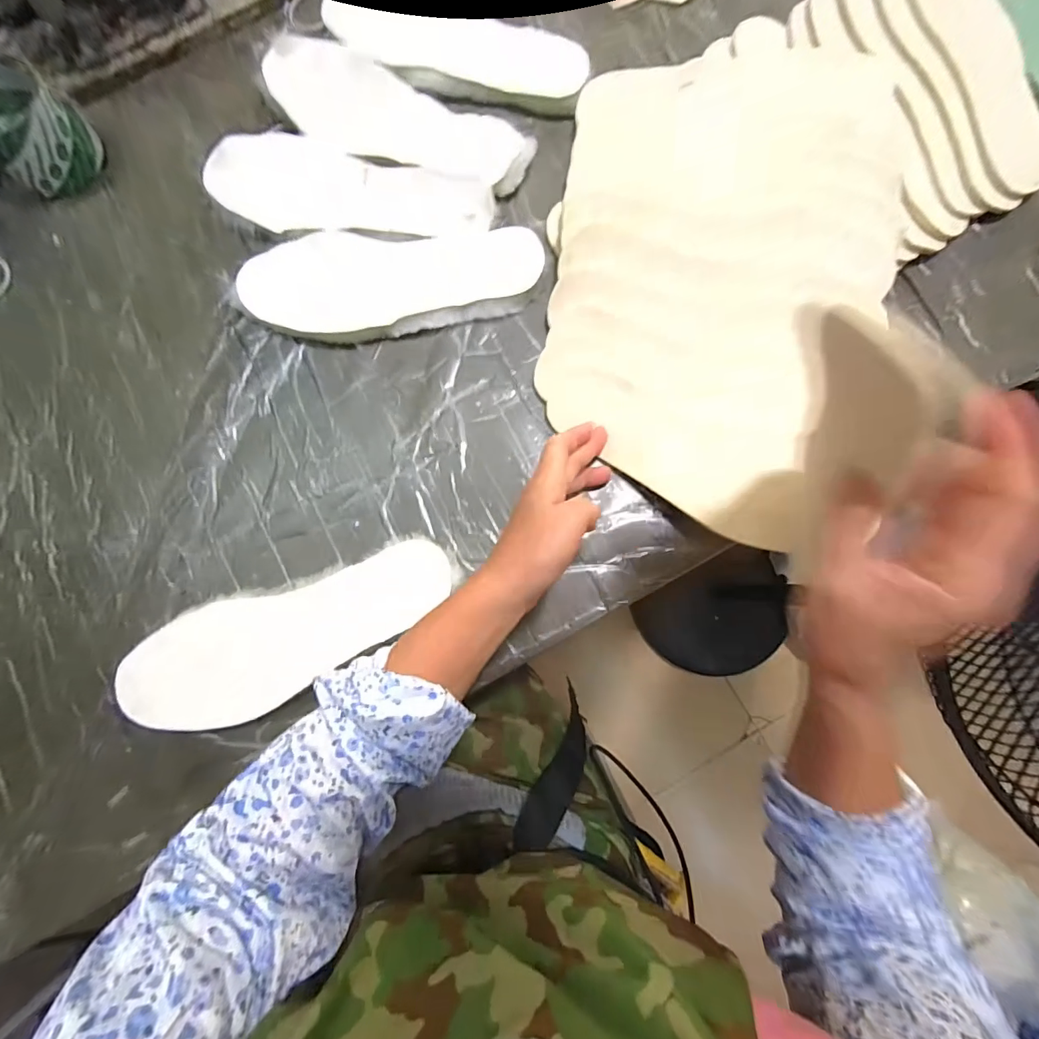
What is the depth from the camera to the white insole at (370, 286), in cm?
40.2
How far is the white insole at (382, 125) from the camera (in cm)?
41.0
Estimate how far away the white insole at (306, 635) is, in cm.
35.6
